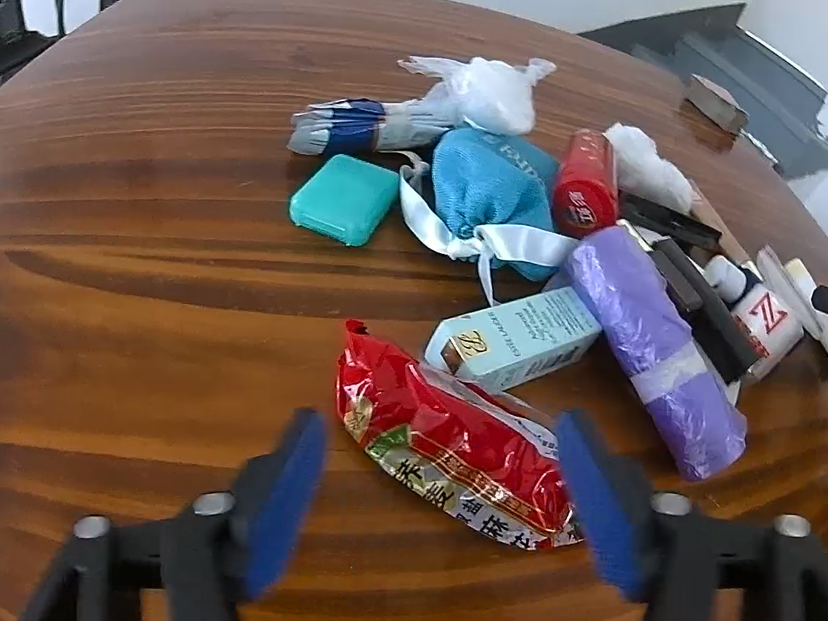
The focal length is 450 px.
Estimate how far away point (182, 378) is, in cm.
14.0
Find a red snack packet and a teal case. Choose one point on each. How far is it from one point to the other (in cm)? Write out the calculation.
Red snack packet: pixel (475, 452), depth ≈ 12.1 cm
Teal case: pixel (345, 200), depth ≈ 19.9 cm
Difference in the image plane ≈ 10.3 cm
Depth difference = 19.9 − 12.1 = 7.8 cm
Straight-line distance = √(difference in the image plane² + depth difference²) = √(10.3² + 7.8²) = 12.9 cm
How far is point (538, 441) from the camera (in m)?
0.127
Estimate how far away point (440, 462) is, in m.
0.122
